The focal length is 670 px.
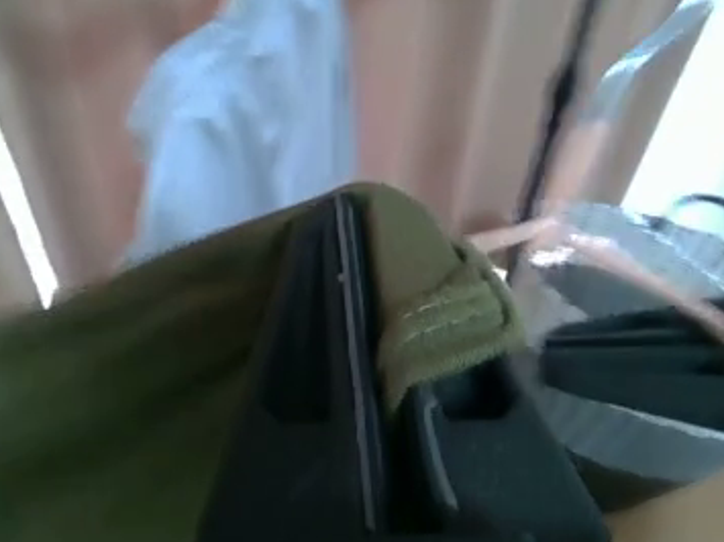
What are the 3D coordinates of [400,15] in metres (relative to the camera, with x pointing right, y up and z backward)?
(0.054, 0.369, -0.947)

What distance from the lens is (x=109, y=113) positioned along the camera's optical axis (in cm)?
81.7

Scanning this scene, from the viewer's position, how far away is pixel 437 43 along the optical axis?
100.9cm

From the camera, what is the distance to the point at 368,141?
3.536ft

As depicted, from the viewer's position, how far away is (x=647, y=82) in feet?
4.216

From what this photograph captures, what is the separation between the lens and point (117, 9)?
2.472ft

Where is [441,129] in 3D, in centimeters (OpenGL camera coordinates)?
(13.3, 24.2, -113.2)

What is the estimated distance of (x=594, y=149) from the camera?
1350 millimetres

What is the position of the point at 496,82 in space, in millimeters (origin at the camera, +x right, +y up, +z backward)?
(223, 317, -1119)

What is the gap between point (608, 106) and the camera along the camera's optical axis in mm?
1283

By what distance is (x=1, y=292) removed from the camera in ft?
3.022

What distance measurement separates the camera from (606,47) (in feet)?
3.867
